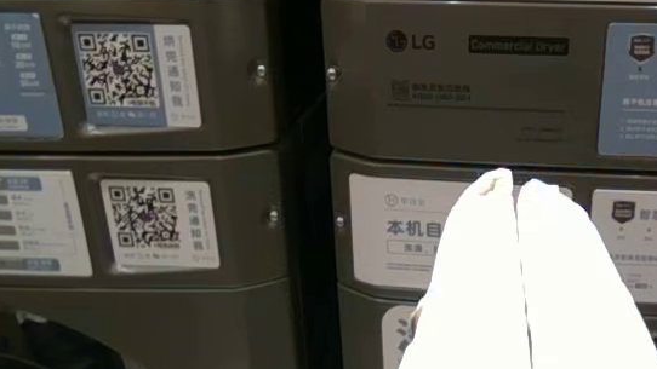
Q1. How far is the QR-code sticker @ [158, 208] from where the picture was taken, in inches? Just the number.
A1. 27.9

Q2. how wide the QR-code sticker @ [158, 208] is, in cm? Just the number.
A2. 9.5

